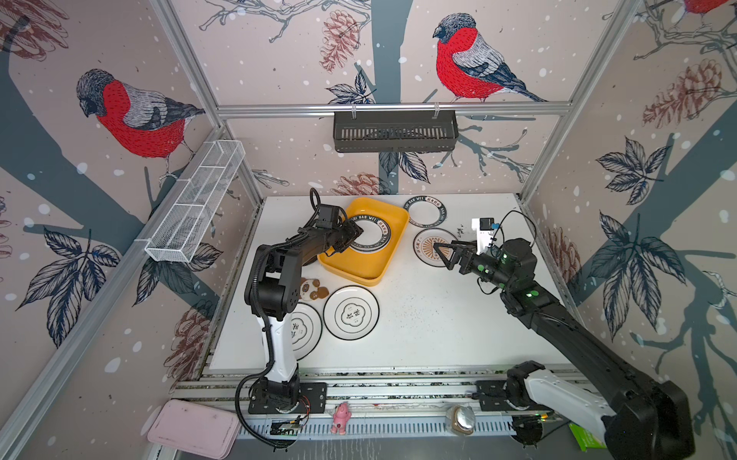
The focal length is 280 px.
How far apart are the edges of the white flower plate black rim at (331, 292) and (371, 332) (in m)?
0.181
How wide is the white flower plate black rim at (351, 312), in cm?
17.3
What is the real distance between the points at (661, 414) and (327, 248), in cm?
71.1
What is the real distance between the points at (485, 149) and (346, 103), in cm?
56.3
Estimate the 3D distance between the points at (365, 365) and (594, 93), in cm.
109.4
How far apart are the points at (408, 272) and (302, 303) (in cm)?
37.5
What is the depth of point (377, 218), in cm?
111.3
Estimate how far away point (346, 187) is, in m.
1.231
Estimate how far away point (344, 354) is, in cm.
82.2
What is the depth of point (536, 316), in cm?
54.6
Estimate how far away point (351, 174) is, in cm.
118.3
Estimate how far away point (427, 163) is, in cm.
115.1
